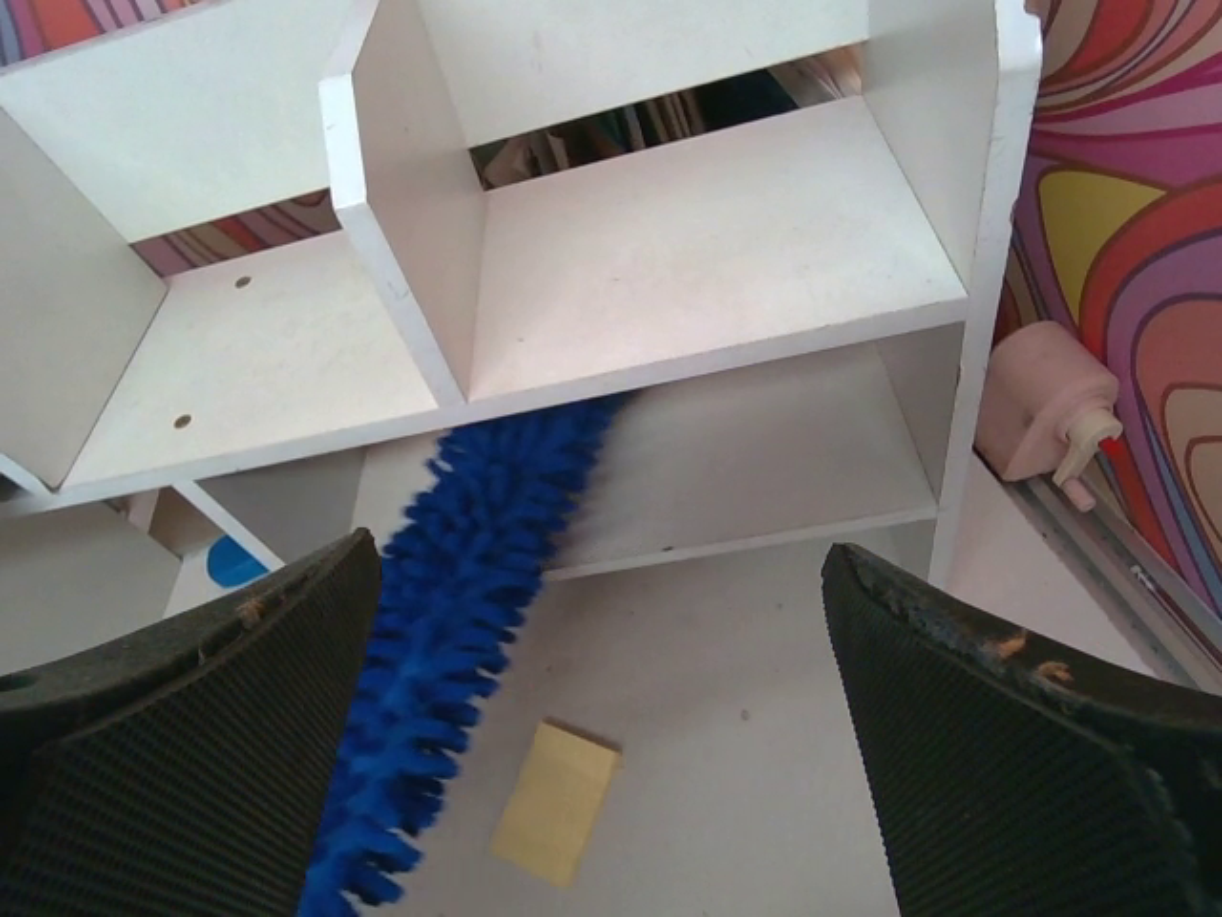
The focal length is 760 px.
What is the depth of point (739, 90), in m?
0.440
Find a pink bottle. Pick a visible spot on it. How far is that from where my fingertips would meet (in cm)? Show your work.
Where the fingertips would meet: pixel (600, 555), depth ~ 14.9 cm
Pink bottle: pixel (1051, 396), depth ~ 43.8 cm
Ahead = object depth - fingertip depth = 43.8 - 14.9 = 28.9 cm
Right of the fingertips ~ 26.0 cm
Down from the fingertips ~ -5.8 cm
Total distance = sqrt(ahead**2 + right**2 + down**2) = sqrt(28.9**2 + 26.0**2 + (-5.8)**2) = 39.3 cm
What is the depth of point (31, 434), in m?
0.312
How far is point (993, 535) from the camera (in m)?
0.466
